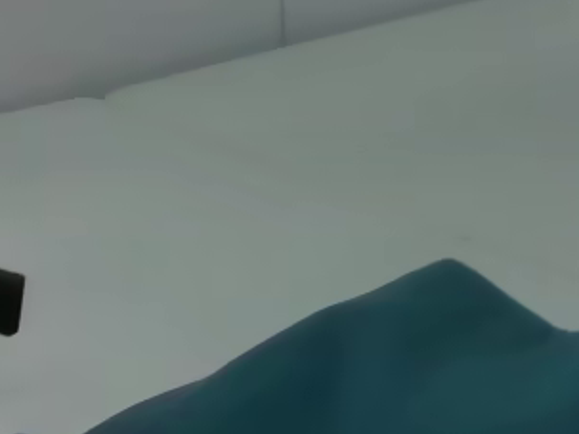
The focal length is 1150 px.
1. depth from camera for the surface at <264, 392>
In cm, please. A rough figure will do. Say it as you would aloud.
Forty-six centimetres.
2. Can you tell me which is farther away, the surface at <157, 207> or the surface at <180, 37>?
The surface at <180, 37>.
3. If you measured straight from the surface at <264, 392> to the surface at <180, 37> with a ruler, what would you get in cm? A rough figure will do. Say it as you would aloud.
Sixty centimetres.
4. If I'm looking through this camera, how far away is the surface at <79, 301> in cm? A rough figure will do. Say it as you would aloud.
Fifty-eight centimetres.
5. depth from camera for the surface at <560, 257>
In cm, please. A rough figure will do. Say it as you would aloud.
Fifty-nine centimetres.
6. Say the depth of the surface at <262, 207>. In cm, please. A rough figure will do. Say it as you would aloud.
Sixty-nine centimetres.
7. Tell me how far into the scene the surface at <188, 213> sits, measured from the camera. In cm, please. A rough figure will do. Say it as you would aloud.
Sixty-nine centimetres.
